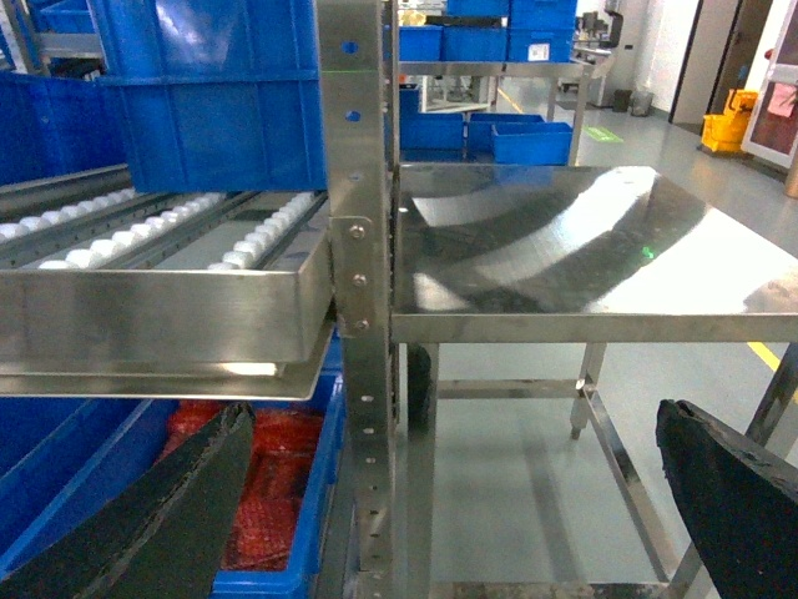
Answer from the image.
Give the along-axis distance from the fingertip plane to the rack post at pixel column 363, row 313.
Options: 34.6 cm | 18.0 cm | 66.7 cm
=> 34.6 cm
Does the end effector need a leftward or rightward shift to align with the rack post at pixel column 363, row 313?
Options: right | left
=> left
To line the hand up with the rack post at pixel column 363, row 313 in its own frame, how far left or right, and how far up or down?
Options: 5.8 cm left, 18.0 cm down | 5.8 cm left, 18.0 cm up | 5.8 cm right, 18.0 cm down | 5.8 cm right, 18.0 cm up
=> 5.8 cm left, 18.0 cm down
